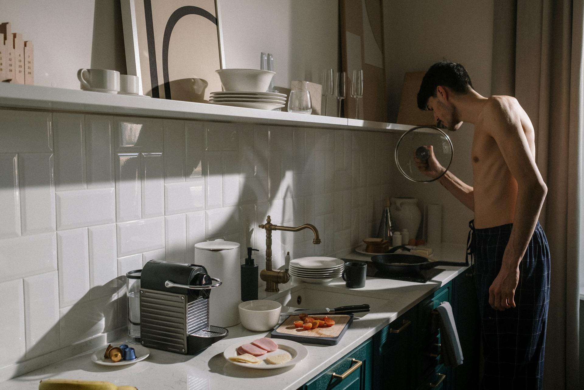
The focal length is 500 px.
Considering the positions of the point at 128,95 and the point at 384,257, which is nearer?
the point at 128,95

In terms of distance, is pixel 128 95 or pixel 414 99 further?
pixel 414 99

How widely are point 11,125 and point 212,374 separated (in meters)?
0.79

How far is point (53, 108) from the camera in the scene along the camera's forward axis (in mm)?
1265

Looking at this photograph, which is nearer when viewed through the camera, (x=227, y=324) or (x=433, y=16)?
(x=227, y=324)

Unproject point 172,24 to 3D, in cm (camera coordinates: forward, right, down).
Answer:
(161, -38, -54)

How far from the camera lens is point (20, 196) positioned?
1.25 meters

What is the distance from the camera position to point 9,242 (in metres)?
1.24

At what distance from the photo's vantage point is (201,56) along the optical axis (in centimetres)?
171

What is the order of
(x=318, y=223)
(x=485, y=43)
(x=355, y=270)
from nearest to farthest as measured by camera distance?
(x=355, y=270), (x=318, y=223), (x=485, y=43)

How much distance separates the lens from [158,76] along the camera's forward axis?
60.9 inches

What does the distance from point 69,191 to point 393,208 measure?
7.20ft

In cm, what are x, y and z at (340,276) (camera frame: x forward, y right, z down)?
(229, 22, 37)

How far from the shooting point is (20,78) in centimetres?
112

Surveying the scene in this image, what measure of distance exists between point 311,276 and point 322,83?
0.86m

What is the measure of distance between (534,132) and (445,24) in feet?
2.86

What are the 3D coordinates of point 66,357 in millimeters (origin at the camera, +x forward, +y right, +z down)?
(1382, -619, 446)

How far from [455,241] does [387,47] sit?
134cm

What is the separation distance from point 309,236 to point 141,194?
1.09m

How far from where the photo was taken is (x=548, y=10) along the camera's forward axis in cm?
270

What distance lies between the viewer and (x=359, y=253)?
2752 mm

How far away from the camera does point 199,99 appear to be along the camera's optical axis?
169 centimetres

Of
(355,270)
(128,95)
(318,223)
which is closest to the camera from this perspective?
(128,95)
